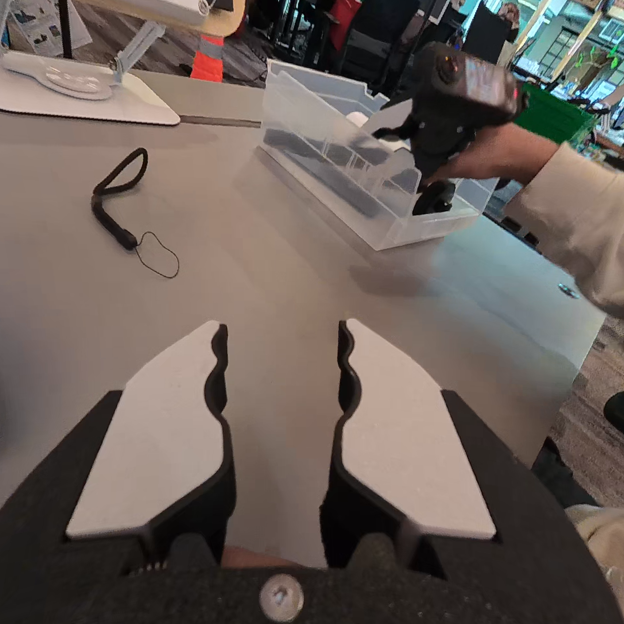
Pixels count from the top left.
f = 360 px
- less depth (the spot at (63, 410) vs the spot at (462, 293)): the spot at (63, 410)
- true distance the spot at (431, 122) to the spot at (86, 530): 449 mm
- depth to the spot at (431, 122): 406 mm
